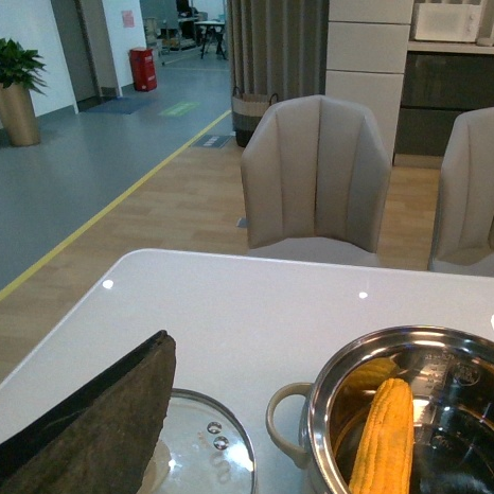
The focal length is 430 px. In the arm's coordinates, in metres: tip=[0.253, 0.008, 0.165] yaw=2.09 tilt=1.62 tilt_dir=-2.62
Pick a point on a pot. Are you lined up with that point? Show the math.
Pot: pixel (437, 424)
Going straight down, the gripper lands: below the image
Offset right in the image ~ 0.133 m
Offset up in the image ~ 0.231 m
Image right, in the arm's axes = (cos(yaw), sin(yaw)) = (cos(2.09), sin(2.09)) = (-0.496, 0.868)
Image up, in the arm's axes = (-sin(yaw), cos(yaw)) = (-0.868, -0.496)
Move = offset right * image right + offset up * image up = 0.133 * (-0.496, 0.868) + 0.231 * (-0.868, -0.496) = (-0.266, 0.001) m
Goal = tip + move = (0.253, 0.008) + (-0.266, 0.001) = (-0.013, 0.009) m
Length of the move = sqrt((-0.266)**2 + 0.001**2) = 0.266 m
Lined up (within 0.02 m)? 0.266 >= 0.02, so no
